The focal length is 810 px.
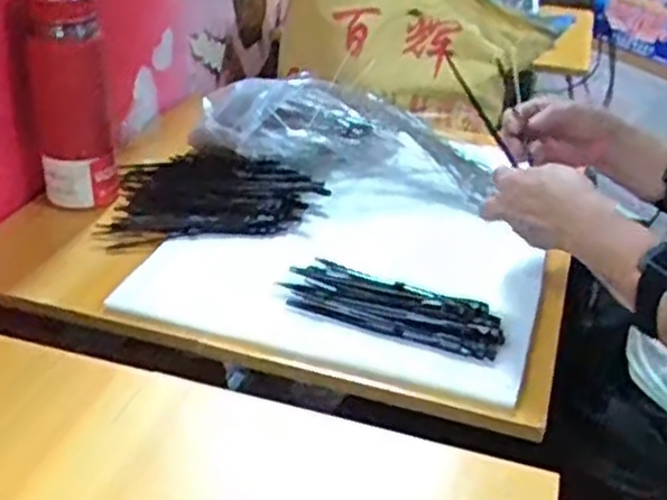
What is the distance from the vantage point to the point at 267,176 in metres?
0.894

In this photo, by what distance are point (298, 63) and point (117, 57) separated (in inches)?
13.66

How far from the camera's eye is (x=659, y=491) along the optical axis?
650 mm

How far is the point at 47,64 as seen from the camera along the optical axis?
808 mm

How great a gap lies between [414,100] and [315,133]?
1.133ft

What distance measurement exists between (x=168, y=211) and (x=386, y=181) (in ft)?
0.879

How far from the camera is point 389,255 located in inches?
35.64

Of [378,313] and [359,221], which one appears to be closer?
[378,313]

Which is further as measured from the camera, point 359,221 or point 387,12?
point 387,12

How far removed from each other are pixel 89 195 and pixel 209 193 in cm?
13.2

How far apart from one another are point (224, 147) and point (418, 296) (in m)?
0.382

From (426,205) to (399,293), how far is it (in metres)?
0.223

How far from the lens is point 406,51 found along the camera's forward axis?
120.7 cm

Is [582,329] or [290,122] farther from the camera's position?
[290,122]

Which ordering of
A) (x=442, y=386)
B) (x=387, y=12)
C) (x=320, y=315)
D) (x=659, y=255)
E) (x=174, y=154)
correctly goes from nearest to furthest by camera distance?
(x=659, y=255) < (x=442, y=386) < (x=320, y=315) < (x=174, y=154) < (x=387, y=12)

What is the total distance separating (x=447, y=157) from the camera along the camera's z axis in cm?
96.5

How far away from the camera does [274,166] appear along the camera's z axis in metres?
0.904

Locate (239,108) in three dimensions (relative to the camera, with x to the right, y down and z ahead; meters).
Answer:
(-0.118, -0.178, 1.014)

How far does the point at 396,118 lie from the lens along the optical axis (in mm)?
988

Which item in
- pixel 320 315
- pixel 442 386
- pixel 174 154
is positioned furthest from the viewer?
pixel 174 154

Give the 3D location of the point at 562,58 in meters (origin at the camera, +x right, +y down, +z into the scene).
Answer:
(0.477, -0.399, 1.719)

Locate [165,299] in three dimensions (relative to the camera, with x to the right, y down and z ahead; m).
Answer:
(-0.155, 0.046, 0.744)

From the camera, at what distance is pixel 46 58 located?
0.804m
